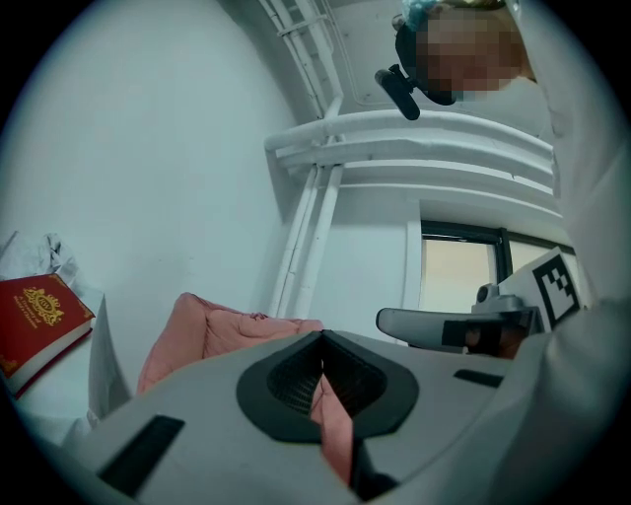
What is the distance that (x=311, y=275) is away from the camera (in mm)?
834

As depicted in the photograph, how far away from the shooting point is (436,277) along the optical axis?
1000 millimetres

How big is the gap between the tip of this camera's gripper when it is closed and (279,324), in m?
0.555

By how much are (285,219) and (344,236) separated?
0.603m

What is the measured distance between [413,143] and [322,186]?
2.338ft

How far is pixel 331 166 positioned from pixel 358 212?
432 mm

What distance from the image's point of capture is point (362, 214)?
3.581 ft

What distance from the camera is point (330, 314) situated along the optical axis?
3.022 feet

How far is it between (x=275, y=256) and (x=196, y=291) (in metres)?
0.680

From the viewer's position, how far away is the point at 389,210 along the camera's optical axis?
1014 millimetres

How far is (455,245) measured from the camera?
3.278ft

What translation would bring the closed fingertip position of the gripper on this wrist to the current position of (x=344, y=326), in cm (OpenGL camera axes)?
(15.9, -40.9, -75.4)

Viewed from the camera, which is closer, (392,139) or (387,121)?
(387,121)

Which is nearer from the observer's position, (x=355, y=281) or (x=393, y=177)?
(x=355, y=281)

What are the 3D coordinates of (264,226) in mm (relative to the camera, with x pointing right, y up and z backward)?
(-423, 212, -1140)

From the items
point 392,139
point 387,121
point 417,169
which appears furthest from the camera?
point 417,169

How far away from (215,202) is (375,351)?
0.984m

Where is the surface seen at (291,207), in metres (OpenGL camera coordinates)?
(-0.254, 0.436, -1.385)

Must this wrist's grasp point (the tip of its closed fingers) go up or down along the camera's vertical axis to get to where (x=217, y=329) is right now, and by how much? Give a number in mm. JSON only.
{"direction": "down", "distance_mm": 221}

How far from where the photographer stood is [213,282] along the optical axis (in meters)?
0.771

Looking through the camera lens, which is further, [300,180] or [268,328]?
[300,180]

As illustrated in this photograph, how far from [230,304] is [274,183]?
3.311ft

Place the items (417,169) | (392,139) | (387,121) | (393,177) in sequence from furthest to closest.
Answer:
1. (393,177)
2. (417,169)
3. (392,139)
4. (387,121)

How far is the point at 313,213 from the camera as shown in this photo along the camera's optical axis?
1.038 m

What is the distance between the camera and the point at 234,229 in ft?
2.917

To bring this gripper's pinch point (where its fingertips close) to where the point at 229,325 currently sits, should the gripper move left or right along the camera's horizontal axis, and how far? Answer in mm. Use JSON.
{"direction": "left", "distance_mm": 329}

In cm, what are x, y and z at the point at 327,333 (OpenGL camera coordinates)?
(0.7, -5.7, -9.7)
